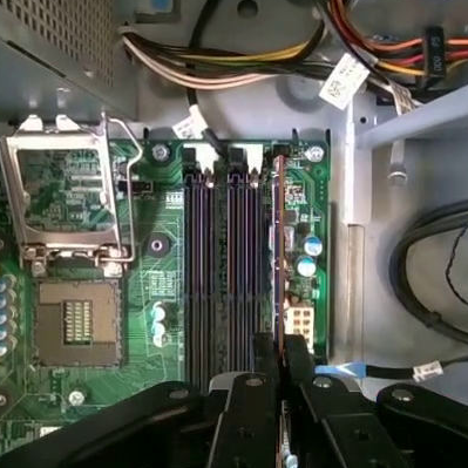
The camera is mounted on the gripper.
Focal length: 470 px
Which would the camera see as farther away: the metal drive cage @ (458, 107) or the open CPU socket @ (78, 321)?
The open CPU socket is the more distant one.
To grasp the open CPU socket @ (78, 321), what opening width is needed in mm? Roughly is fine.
Approximately 39 mm.
